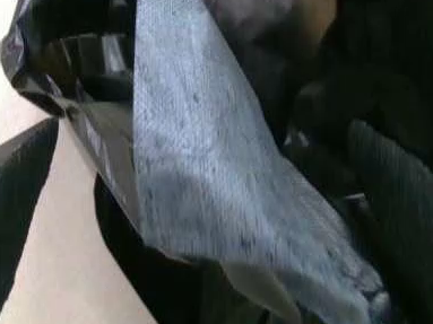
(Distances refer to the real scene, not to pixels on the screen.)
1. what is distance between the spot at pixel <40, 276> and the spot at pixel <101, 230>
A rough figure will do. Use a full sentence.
The distance separating the spot at pixel <40, 276> and the spot at pixel <101, 230> is roughly 59 millimetres.
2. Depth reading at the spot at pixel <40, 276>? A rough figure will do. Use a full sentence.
The distance between the lens and the spot at pixel <40, 276> is 300 millimetres.
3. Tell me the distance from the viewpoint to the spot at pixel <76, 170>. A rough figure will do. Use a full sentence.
The camera depth at the spot at pixel <76, 170> is 320 millimetres.
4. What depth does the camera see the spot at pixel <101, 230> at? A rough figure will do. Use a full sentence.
In this image, the depth of the spot at pixel <101, 230> is roughly 330 millimetres.
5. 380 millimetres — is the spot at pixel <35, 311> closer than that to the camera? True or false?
true
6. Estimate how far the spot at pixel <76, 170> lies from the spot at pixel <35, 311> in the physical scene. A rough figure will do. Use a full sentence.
The distance separating the spot at pixel <35, 311> and the spot at pixel <76, 170> is roughly 95 millimetres.
